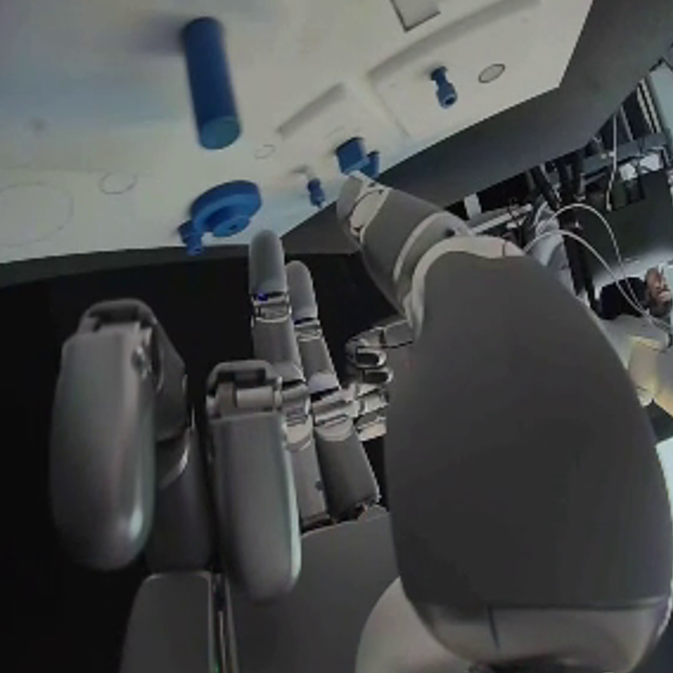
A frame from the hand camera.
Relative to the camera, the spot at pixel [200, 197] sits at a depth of 235 millimeters.
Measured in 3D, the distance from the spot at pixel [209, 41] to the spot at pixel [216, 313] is 359 millimeters.
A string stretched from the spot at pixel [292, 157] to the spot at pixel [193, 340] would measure 245 millimeters.
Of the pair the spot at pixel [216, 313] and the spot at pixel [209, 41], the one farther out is the spot at pixel [216, 313].
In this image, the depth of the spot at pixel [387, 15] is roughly 130 millimeters.
